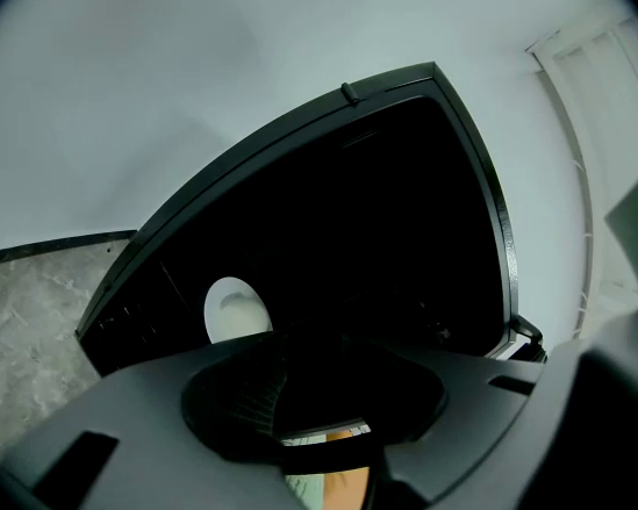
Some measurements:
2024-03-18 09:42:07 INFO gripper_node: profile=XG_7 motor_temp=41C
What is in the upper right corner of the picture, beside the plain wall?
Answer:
A white panelled door
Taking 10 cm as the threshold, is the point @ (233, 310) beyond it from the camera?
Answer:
Yes.
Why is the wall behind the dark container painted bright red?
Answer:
The wall isn't bright red; it is a pale, whitish colour.
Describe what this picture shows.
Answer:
A wide-angle view past a grey and black gripper shows a large dark open container with a rounded white object inside, against a pale wall.
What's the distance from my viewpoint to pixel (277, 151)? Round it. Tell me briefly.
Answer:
13 cm or so.
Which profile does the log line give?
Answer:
XG_7
